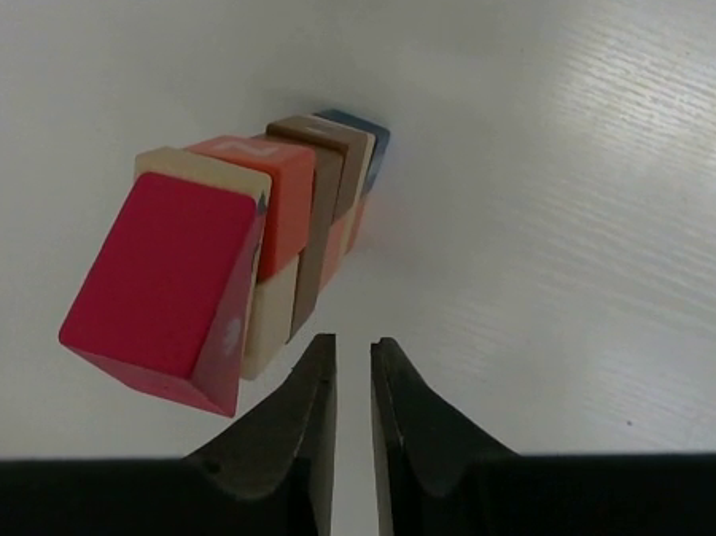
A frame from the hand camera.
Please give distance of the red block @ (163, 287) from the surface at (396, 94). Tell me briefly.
The distance is about 6.7 in.
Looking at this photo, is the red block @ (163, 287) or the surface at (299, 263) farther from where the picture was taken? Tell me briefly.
The surface at (299, 263) lies farther out.
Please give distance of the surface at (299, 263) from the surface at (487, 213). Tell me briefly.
The distance is about 4.6 in.
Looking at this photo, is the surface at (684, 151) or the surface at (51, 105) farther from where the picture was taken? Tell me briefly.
That would be the surface at (51, 105).
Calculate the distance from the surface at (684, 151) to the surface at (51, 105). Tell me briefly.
They're about 11.7 in apart.
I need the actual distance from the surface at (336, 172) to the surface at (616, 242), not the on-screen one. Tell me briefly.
About 5.4 in.
